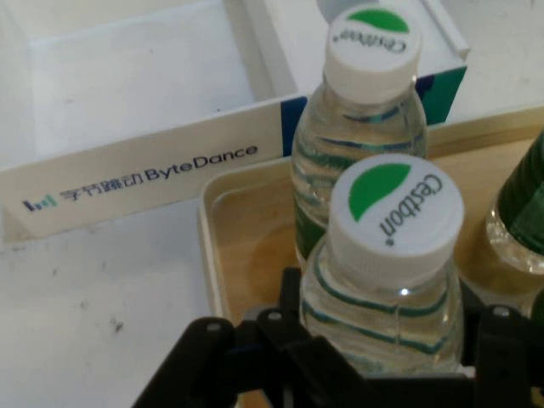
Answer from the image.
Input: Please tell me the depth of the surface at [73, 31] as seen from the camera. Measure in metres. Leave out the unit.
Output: 0.447
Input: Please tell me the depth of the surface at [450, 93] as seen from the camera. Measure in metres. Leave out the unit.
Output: 0.334
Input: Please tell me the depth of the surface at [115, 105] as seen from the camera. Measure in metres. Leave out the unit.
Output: 0.406
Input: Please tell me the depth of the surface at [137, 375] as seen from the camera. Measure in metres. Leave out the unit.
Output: 0.307
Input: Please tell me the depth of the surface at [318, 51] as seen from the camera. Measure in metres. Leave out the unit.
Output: 0.325
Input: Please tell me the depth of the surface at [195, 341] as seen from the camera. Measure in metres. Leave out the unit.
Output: 0.129
